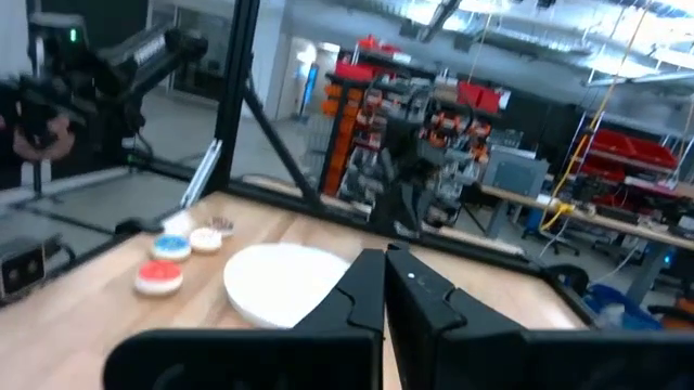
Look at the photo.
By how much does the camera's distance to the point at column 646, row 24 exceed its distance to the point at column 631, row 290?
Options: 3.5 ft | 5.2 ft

3.5 ft

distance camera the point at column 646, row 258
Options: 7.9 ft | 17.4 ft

7.9 ft

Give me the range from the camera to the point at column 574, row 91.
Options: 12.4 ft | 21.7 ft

12.4 ft

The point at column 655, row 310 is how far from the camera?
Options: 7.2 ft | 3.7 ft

7.2 ft

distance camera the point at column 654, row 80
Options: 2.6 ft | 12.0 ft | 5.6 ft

12.0 ft

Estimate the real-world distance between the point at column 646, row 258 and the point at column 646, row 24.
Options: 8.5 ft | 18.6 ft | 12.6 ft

8.5 ft

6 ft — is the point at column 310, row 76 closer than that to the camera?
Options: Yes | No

No

